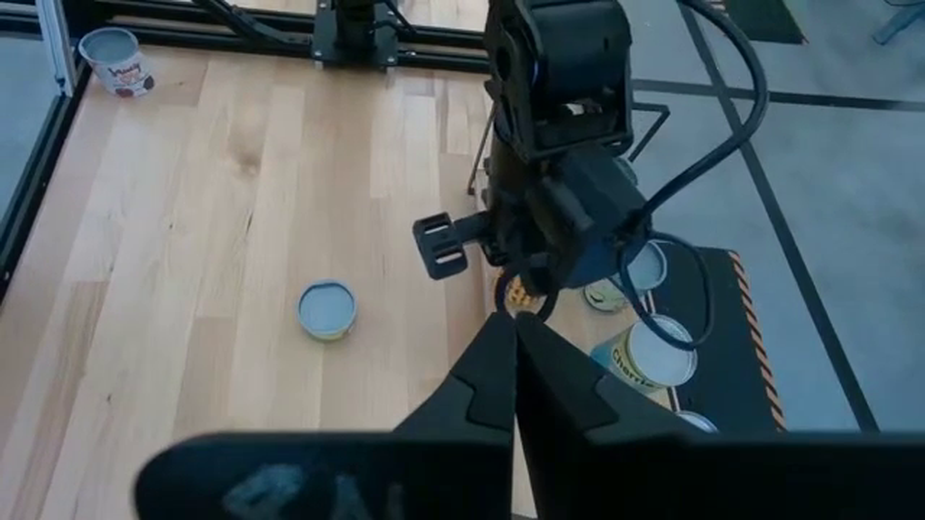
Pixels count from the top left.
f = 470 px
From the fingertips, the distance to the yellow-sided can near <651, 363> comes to 369 mm.
